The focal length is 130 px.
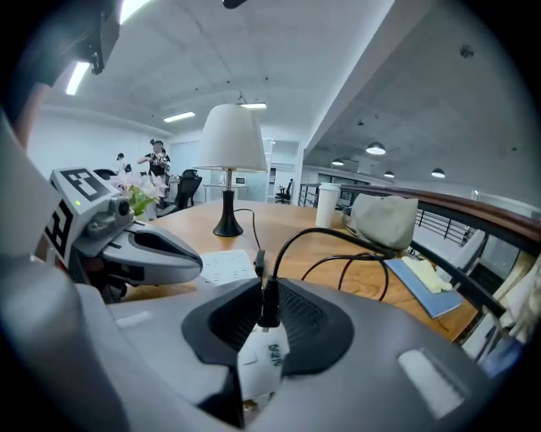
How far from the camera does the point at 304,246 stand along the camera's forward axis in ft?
1.149

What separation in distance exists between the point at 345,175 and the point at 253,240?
240.38 inches

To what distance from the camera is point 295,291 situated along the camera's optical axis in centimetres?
8.2

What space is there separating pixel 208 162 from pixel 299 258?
0.992ft

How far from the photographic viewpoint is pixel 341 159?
4.771m

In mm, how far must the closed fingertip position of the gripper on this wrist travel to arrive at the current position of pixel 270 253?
198

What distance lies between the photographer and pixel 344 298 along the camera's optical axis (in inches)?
2.37

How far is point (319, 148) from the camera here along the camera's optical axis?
15.967ft

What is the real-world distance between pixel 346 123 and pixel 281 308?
14.866 feet

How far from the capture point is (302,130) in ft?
11.318

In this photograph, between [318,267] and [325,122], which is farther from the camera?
[325,122]

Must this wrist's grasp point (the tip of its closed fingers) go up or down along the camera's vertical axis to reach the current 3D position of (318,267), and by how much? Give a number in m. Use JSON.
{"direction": "down", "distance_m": 0.061}

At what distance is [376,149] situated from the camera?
2.378m

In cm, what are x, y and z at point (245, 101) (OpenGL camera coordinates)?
(-71.7, 327.9, -289.0)

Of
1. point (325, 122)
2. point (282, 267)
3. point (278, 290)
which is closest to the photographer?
point (278, 290)

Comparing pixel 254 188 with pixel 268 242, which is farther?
pixel 254 188

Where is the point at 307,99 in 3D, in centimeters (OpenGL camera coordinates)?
(96.0, 307.7, -258.4)

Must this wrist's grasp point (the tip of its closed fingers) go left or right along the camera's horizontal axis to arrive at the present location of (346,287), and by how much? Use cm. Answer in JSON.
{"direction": "right", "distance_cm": 15.0}

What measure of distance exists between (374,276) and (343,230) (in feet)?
0.993

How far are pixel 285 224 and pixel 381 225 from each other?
0.361 m

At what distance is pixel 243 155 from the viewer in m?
0.266

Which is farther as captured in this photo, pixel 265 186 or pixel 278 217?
pixel 265 186

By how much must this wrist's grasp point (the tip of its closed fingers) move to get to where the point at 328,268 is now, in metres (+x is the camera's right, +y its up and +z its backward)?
(0.135, -0.064, -0.150)

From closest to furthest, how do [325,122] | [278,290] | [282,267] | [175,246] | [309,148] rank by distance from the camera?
[278,290]
[175,246]
[282,267]
[325,122]
[309,148]

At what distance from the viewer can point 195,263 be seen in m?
0.124

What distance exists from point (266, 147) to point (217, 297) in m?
4.385

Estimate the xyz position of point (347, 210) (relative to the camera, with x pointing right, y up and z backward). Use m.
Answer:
(0.425, 0.030, -0.640)
